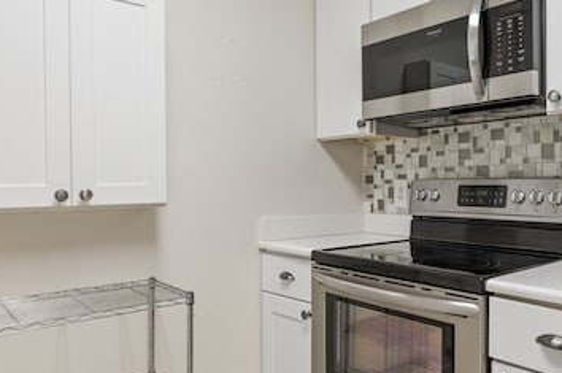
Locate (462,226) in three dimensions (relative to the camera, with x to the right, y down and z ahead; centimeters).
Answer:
(74, 16, 202)

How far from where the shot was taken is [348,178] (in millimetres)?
2565

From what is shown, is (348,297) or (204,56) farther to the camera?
(204,56)

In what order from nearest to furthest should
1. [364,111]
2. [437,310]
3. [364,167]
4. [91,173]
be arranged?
[437,310], [91,173], [364,111], [364,167]

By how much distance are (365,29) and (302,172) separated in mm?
712

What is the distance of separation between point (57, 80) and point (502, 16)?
139 cm

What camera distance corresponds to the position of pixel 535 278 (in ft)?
4.23

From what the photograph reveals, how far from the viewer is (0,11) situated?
1.57 meters

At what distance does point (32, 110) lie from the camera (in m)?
1.62

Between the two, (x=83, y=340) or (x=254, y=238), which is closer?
(x=83, y=340)

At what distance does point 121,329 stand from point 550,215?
1.59 meters

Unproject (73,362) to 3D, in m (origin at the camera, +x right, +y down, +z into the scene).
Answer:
(-0.70, 0.60, 1.87)

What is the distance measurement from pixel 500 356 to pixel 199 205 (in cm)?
128

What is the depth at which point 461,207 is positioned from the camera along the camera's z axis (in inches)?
79.7

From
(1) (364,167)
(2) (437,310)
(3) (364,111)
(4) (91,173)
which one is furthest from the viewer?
(1) (364,167)

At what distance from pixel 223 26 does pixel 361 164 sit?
0.96 meters

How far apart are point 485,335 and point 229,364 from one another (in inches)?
47.5

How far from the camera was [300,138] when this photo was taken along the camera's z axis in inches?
94.9

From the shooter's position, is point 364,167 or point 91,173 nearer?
point 91,173

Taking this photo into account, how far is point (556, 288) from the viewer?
1171 mm

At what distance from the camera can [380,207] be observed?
2540mm

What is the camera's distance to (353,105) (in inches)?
87.7

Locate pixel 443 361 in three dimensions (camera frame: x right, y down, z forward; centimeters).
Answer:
(46, 50, 141)
